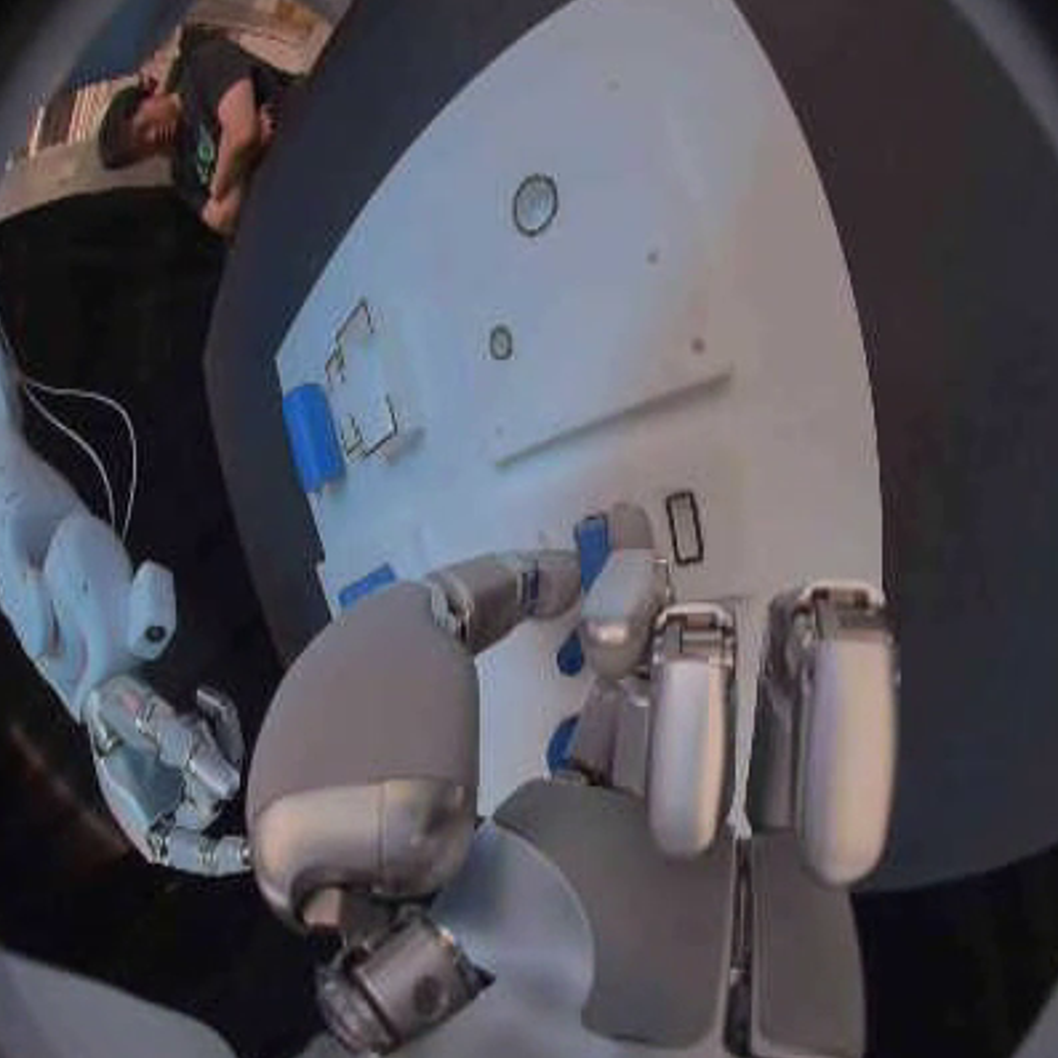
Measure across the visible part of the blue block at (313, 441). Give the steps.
Physical size: about 5.8 cm
Opposite edges: (299, 388), (325, 481)
Apparent size = sqrt((325 - 299)^2 + (481 - 388)^2) = 97 px
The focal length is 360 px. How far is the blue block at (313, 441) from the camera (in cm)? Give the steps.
Distance from the camera = focal length * physical size / apparent size = 360 * 5.8 / 97 = 21.5 cm
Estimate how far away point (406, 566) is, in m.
0.228
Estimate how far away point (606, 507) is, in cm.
14.7
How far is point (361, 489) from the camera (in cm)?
23.7
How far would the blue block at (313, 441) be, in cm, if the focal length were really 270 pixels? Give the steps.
Distance from the camera = focal length * physical size / apparent size = 270 * 5.8 / 97 = 16.1 cm
